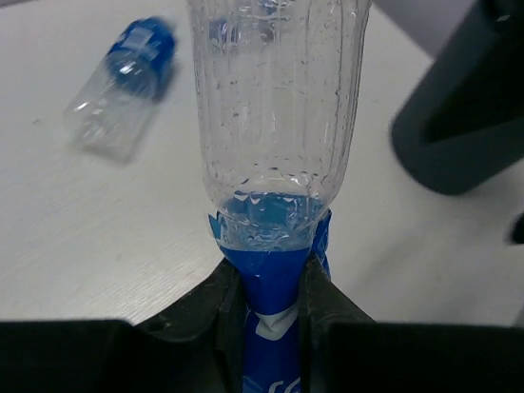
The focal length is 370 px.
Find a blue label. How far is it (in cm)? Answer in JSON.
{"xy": [147, 37], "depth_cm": 41.0}
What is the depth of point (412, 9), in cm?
69.1
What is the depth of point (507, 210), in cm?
55.0
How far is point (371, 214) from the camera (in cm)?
47.4
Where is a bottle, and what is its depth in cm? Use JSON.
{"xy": [107, 117], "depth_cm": 42.3}
